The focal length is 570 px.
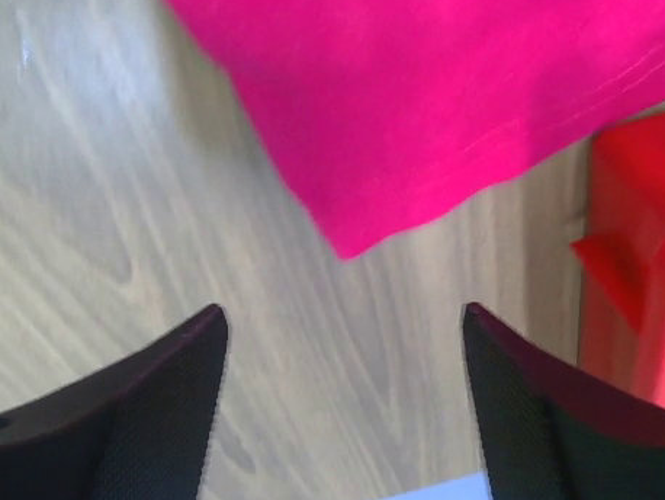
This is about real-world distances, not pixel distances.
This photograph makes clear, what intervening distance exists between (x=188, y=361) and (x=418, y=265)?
4.83 inches

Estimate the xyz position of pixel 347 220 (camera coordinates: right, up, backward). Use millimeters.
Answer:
(6, 11, -202)

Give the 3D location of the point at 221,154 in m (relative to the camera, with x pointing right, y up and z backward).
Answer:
(-0.035, 0.030, -0.181)

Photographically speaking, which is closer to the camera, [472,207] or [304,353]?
[472,207]

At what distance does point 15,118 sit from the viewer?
16.5 centimetres

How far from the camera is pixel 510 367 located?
0.098 meters

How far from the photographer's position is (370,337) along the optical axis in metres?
0.243

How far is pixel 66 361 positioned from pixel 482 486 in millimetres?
240

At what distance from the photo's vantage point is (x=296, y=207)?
0.197 meters

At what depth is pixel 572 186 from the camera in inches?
8.19

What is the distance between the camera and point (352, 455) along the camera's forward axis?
0.971 ft

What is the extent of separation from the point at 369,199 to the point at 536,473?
0.414 ft

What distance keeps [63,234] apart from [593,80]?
0.181 metres

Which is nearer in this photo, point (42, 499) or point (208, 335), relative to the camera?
point (42, 499)

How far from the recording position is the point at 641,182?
0.545 feet

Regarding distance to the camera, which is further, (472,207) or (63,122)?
(472,207)

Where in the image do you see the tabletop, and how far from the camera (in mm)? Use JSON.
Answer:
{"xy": [70, 178], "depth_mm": 179}

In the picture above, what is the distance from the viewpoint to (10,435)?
71 mm
